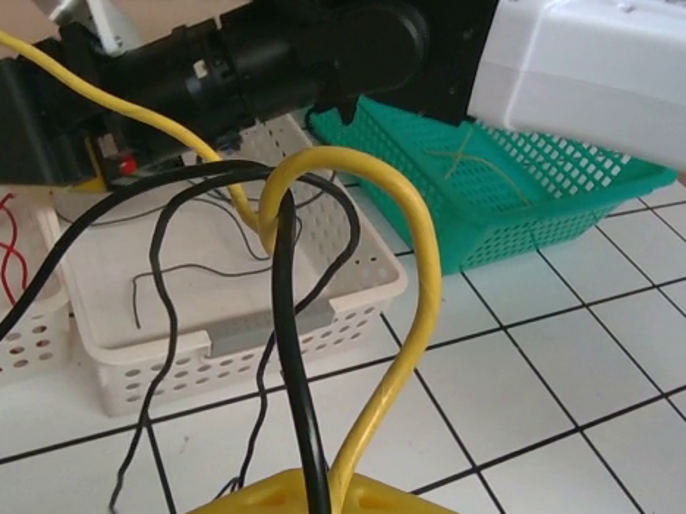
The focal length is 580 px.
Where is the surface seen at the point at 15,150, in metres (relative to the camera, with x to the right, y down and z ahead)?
(-0.150, -0.049, 0.258)

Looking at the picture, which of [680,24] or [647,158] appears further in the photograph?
[647,158]

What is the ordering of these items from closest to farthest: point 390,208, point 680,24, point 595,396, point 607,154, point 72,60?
point 680,24 < point 72,60 < point 595,396 < point 390,208 < point 607,154

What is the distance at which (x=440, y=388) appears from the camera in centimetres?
43.7

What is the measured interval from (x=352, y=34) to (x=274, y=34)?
47 mm

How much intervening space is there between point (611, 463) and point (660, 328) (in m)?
0.18

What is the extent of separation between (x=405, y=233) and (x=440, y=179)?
0.10m

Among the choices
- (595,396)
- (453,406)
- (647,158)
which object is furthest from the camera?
(595,396)

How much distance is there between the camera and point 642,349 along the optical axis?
1.710ft

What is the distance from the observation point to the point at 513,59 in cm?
22.8

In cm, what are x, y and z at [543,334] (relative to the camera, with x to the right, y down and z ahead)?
(17.1, 6.7, 50.3)

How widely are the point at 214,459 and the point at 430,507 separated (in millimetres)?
307

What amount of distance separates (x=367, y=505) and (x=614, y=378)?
469mm

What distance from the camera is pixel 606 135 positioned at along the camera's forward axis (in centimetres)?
23.4

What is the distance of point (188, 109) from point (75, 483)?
0.23m

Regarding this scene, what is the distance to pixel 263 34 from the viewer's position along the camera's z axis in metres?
0.27

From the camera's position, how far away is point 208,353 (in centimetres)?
32.9

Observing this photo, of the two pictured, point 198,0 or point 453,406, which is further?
point 198,0

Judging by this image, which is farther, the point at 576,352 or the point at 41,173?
the point at 576,352

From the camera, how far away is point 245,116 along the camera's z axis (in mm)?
287

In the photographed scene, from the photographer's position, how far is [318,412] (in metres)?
0.40

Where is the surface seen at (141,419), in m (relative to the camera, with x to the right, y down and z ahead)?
(-0.128, 0.103, 0.356)

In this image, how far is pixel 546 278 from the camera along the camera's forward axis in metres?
0.56
